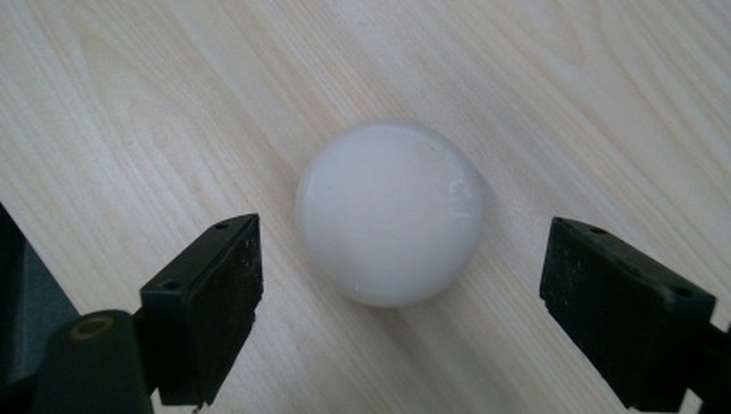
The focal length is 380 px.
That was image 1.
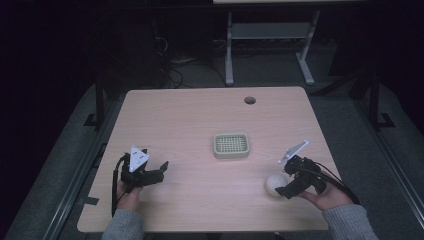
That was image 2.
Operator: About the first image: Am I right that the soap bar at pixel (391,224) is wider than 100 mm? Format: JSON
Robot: {"answer": false}
